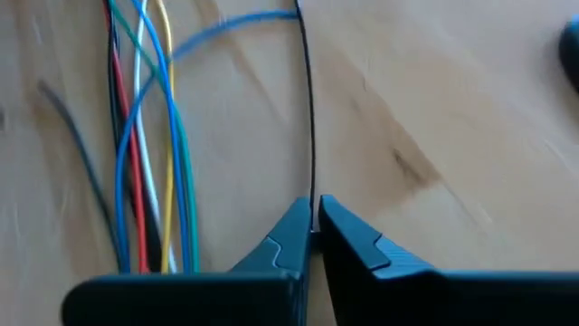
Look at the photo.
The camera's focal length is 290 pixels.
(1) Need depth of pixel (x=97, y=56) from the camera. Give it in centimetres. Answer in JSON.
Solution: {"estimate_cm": 13.2}
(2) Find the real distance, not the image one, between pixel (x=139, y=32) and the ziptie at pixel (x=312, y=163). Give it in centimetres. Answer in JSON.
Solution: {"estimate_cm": 10.3}
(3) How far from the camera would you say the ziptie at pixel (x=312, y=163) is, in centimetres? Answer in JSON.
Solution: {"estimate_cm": 10.8}
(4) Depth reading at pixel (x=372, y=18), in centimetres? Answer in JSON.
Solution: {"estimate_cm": 13.1}
